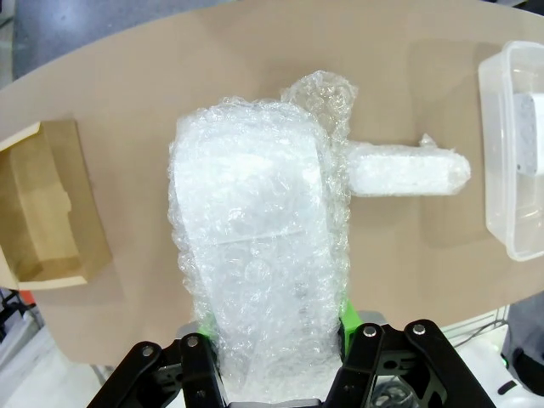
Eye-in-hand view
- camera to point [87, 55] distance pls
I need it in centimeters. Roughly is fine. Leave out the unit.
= 38
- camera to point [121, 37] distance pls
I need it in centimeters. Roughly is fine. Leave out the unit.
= 38
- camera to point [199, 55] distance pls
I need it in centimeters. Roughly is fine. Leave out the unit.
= 39
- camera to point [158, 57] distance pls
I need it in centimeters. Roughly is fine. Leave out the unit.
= 39
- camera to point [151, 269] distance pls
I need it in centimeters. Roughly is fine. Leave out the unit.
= 47
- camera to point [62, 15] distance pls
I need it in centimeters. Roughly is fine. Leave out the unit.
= 112
